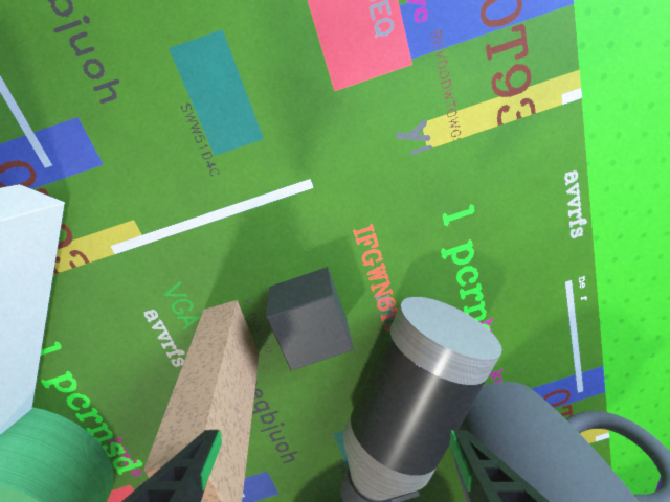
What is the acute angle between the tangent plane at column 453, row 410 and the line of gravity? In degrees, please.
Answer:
76°.
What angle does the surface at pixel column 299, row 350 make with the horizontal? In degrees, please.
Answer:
0°.
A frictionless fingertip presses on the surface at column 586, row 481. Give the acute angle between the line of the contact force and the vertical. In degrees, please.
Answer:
89°.
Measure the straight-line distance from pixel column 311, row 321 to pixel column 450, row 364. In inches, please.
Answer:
2.6 in.
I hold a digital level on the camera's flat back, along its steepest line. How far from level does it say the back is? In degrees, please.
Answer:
23°.
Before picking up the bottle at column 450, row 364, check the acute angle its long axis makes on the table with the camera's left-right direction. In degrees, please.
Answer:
70°.
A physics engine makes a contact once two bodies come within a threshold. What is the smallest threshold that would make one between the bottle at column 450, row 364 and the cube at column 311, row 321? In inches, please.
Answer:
0.7 in.
